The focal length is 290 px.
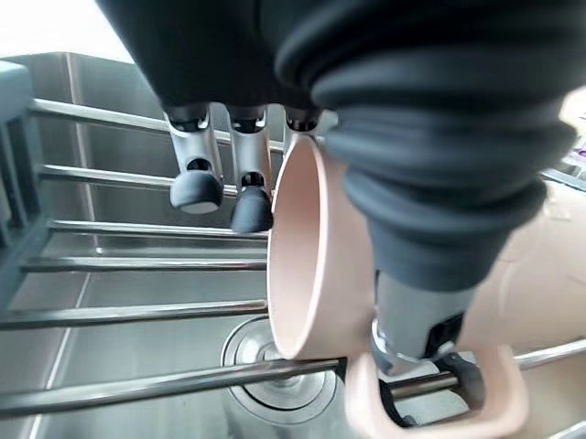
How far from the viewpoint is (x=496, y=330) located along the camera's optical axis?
0.105 m

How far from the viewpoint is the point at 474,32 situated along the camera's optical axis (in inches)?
1.46

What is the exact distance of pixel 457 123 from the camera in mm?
42

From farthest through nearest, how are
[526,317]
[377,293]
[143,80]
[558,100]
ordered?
1. [143,80]
2. [526,317]
3. [377,293]
4. [558,100]

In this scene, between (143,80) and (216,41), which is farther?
(143,80)

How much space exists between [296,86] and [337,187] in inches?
1.14

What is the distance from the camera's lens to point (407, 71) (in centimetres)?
4.2

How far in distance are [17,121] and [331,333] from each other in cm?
16.0

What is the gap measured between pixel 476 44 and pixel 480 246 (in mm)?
30

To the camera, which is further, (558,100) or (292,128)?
(292,128)

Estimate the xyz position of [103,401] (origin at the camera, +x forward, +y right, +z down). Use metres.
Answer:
(0.098, -0.067, 0.057)

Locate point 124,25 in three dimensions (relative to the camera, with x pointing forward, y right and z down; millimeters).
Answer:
(63, -39, -46)

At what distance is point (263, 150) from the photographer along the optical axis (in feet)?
0.475

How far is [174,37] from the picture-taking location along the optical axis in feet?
0.240

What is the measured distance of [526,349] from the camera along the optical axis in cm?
11.6

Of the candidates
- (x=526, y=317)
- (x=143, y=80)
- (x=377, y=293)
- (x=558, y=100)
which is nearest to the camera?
(x=558, y=100)

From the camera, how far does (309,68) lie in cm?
6.2

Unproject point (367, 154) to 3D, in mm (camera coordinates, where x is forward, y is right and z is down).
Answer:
(51, 12, -15)

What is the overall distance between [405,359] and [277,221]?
99 mm

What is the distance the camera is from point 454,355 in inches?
4.47

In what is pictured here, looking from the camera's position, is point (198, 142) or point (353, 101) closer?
point (353, 101)

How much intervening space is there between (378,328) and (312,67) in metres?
0.070

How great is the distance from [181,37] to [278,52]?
28 millimetres
